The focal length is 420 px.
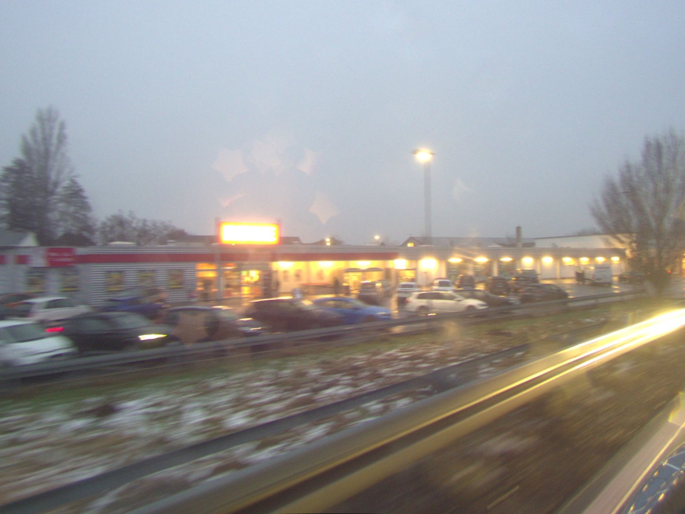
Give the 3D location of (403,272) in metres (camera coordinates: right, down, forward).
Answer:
(7.42, 1.79, 51.78)

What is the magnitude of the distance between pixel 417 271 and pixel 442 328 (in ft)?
109

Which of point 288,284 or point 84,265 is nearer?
point 84,265

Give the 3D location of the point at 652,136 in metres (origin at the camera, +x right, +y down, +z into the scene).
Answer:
(12.87, -4.81, 17.90)

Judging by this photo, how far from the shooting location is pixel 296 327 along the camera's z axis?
1765 cm

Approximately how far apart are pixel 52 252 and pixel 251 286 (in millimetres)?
16981

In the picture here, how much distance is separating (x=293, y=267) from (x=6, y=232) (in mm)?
26719

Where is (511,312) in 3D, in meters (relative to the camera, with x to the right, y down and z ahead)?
(9.89, 3.10, 25.17)

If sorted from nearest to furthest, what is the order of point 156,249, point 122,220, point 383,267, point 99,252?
point 99,252 < point 156,249 < point 383,267 < point 122,220

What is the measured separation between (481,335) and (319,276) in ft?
94.5

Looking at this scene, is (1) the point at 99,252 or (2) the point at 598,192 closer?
(2) the point at 598,192

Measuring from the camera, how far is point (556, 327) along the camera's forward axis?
67.4 ft

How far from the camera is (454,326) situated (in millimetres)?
20539

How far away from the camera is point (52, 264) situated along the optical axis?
1303 inches

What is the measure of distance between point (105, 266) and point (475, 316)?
1104 inches

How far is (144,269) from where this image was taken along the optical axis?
114ft

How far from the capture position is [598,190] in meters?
19.0

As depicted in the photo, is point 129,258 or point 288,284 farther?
point 288,284

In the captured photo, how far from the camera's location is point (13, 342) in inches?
466

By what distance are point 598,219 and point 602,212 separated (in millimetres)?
355

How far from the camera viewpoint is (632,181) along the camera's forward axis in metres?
17.4

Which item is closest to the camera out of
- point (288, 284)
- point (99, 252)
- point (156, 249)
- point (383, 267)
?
point (99, 252)

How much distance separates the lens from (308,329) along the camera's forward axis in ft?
52.2
